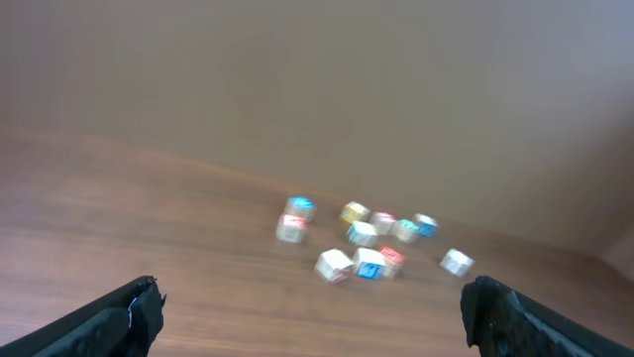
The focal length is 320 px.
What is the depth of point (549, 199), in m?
0.774
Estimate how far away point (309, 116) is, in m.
0.596
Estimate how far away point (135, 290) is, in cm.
8.3
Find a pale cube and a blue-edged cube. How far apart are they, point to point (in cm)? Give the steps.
Pale cube: pixel (457, 263), depth ≈ 55.9 cm
Blue-edged cube: pixel (362, 232), depth ≈ 52.9 cm
Difference across the image ≈ 18.1 cm
Depth difference = 55.9 − 52.9 = 3.0 cm
Total distance = √(difference across the image² + depth difference²) = √(18.1² + 3.0²) = 18.3 cm
